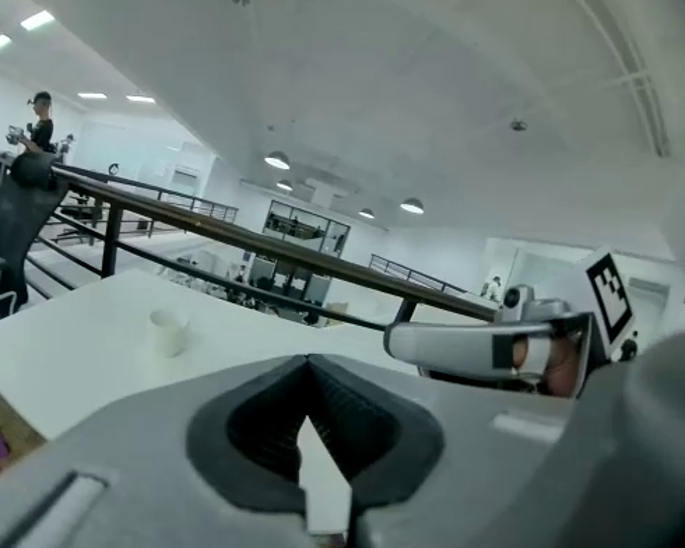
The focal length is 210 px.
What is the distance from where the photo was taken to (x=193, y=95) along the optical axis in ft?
6.639

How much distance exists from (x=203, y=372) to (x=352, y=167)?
237.56 inches

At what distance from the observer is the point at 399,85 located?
8.596 ft

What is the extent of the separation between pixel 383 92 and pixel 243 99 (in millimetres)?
2683

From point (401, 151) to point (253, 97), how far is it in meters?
3.390

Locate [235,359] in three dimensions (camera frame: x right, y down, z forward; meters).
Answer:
(-0.241, 0.205, 0.435)

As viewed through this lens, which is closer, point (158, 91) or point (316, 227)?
point (158, 91)

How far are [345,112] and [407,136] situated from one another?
1.332 meters

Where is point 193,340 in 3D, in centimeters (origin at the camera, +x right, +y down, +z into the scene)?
(-34.5, 16.6, 41.7)

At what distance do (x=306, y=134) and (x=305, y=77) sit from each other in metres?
1.684

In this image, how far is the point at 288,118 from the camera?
148.28 inches

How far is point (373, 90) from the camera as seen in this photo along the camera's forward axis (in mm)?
2795

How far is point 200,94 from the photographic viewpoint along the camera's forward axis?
6.940ft

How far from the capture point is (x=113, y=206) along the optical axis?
563 millimetres

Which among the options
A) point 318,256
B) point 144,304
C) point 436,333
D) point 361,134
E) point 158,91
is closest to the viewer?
point 436,333

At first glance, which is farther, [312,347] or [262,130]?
[262,130]

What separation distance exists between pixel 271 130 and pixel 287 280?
5.542 m

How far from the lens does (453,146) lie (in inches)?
143.91

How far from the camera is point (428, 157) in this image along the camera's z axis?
13.975 feet

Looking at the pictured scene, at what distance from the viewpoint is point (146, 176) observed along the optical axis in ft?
11.463

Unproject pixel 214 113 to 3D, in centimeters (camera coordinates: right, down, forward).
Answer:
(-222.7, -291.1, 274.8)

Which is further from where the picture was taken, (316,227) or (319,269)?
(316,227)

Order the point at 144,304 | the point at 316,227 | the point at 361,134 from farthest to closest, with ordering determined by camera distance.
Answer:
1. the point at 316,227
2. the point at 361,134
3. the point at 144,304
